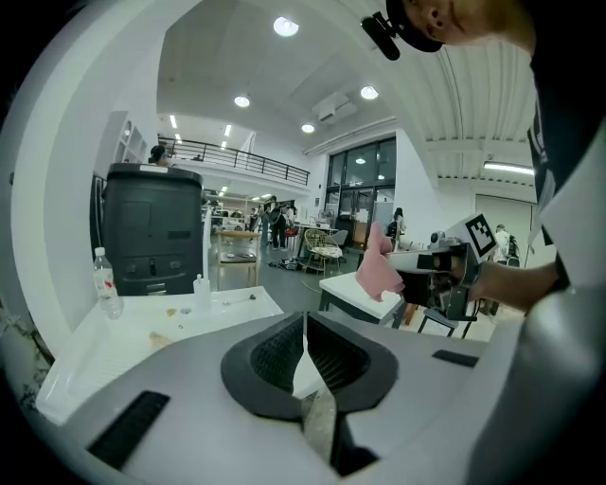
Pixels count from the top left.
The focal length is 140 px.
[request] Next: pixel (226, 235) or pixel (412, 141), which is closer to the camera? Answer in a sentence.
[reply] Pixel (226, 235) is the nearer one.
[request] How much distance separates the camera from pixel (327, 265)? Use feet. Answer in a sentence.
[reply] I'd say 9.7 feet.
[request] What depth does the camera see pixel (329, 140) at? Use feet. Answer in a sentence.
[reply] I'd estimate 19.7 feet.
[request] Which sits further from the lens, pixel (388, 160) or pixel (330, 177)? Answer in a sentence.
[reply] Pixel (330, 177) is further.
